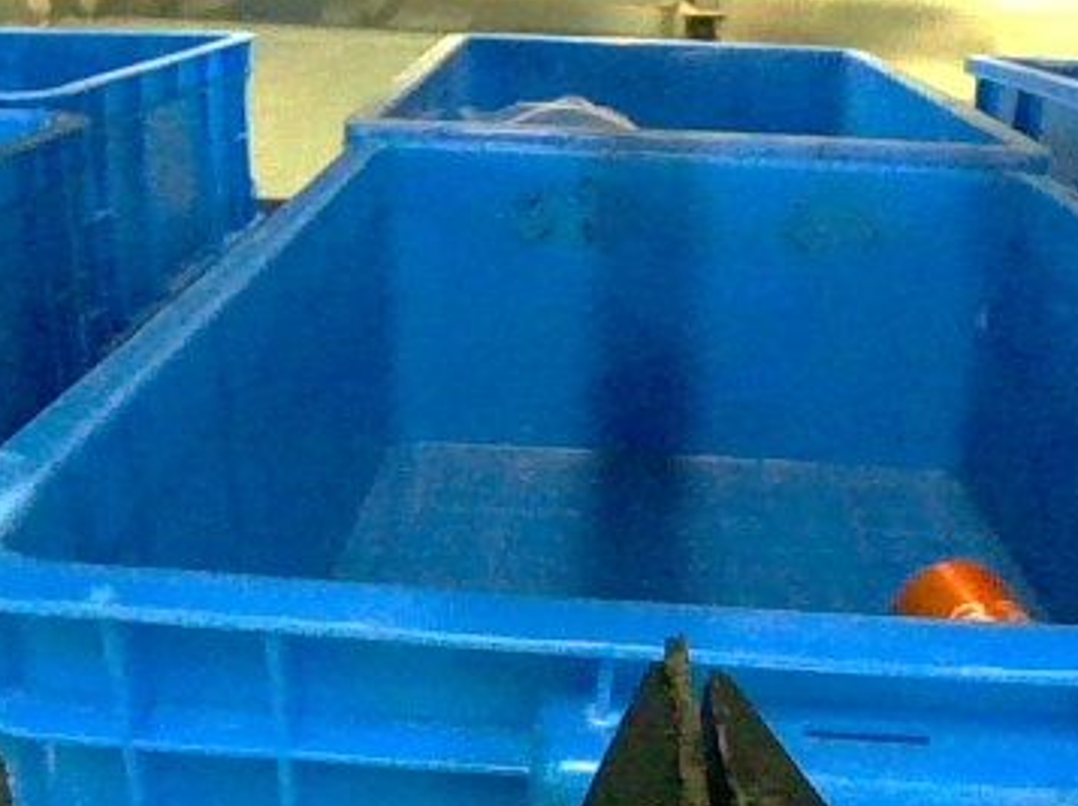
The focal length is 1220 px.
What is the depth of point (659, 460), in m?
0.608
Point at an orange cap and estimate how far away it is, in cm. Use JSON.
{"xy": [952, 590], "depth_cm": 40.4}
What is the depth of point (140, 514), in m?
0.278
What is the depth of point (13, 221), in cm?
54.7
